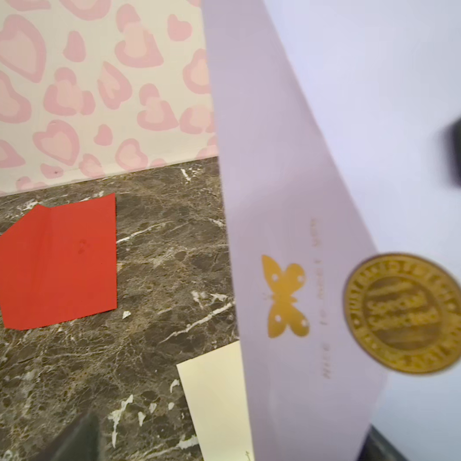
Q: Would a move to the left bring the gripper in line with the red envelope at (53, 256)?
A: yes
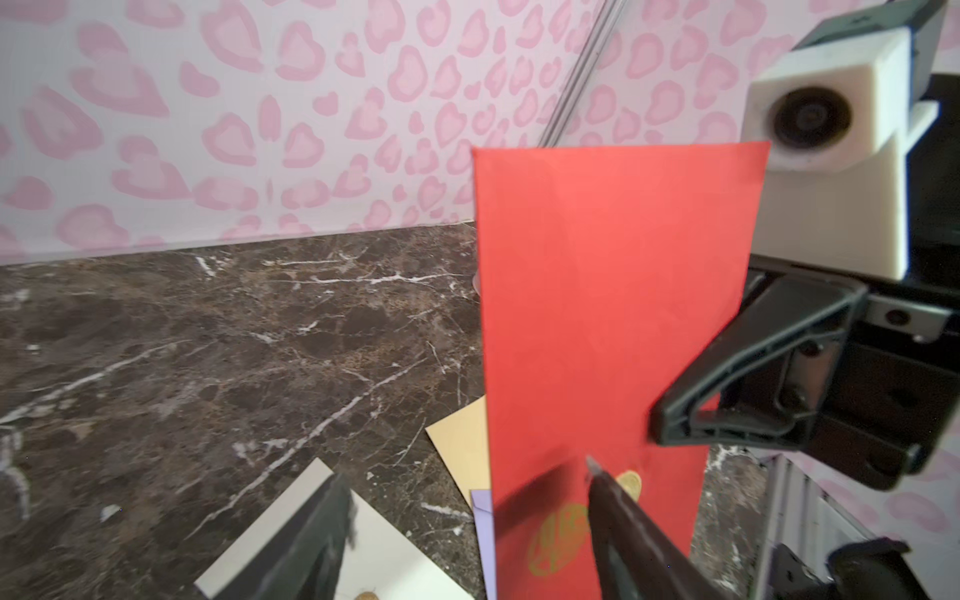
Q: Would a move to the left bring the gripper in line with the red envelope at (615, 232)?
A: no
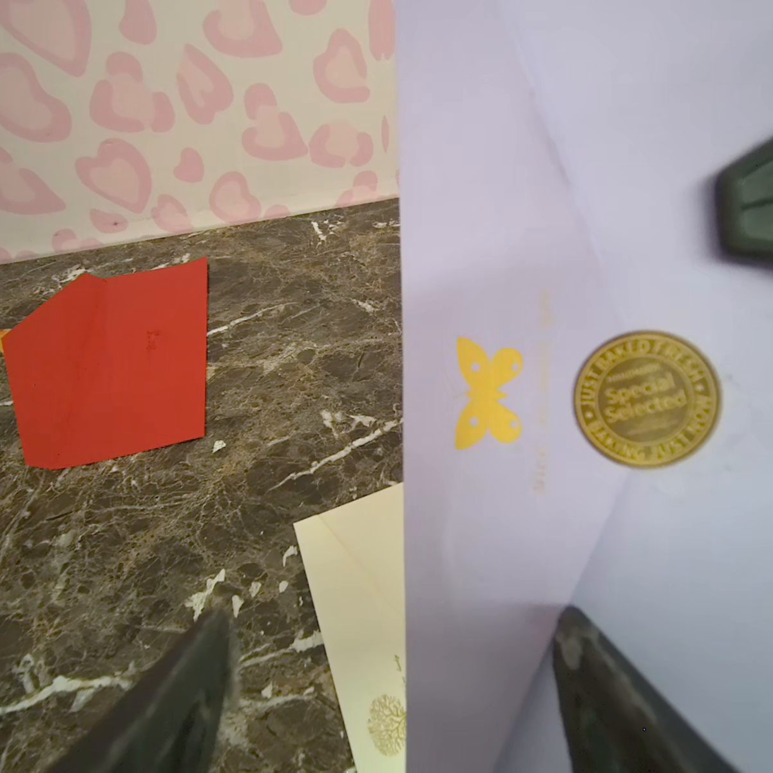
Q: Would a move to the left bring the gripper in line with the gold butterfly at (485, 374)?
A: no
